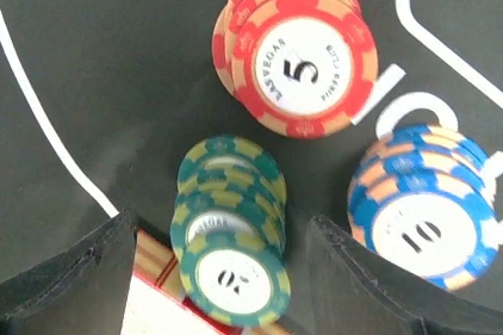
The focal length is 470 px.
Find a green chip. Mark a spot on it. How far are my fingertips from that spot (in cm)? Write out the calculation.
Where the fingertips would meet: at (218, 225), depth ≈ 14.9 cm
Green chip: at (235, 278), depth ≈ 16.0 cm
Ahead = object depth - fingertip depth = 16.0 - 14.9 = 1.1 cm
Right of the fingertips ≈ 0.6 cm
Down from the fingertips ≈ 2.0 cm
Total distance = √(ahead² + right² + down²) = √(1.1² + 0.6² + 2.0²) = 2.4 cm
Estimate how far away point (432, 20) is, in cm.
12.7
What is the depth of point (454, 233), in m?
0.132
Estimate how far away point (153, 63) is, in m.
0.158
